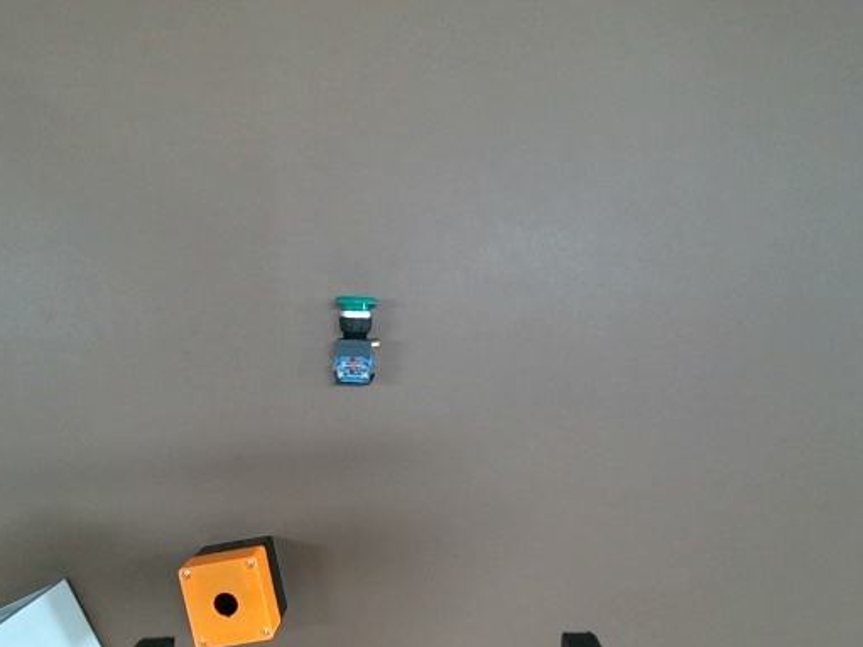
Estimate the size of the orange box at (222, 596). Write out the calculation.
Physical size ~ 8.8 cm
Opposite edges: (184, 604), (282, 584)
Apparent size = sqrt((282 - 184)**2 + (604 - 584)**2) = 100 px
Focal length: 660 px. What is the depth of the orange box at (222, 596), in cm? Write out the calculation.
Distance = focal length * physical size / apparent size = 660 * 8.8 / 100 = 58.1 cm
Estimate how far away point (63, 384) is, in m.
0.63
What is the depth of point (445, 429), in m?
0.62
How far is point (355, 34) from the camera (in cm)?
57.7
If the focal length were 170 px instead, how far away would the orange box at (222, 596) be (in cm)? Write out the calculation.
Distance = focal length * physical size / apparent size = 170 * 8.8 / 100 = 15.0 cm
